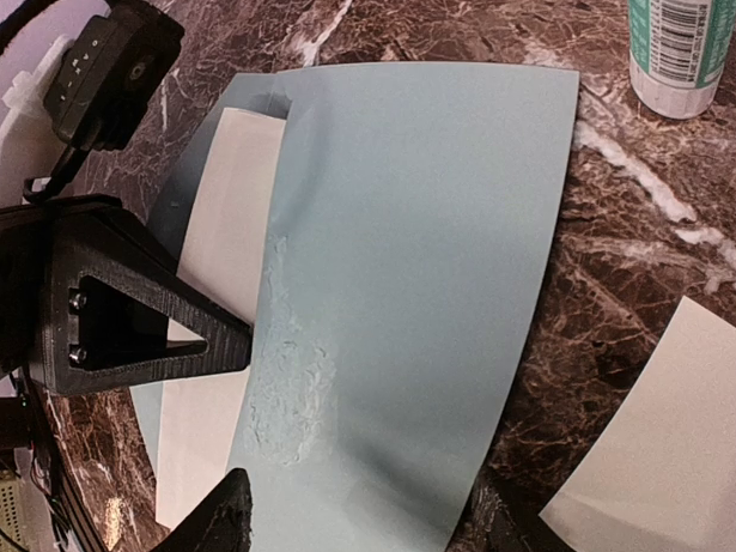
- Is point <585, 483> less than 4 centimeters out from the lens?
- no
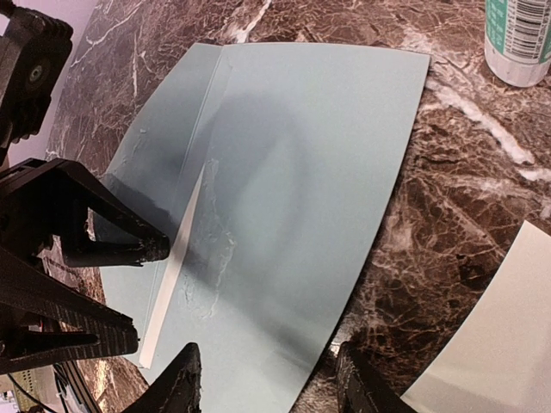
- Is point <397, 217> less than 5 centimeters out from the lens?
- no
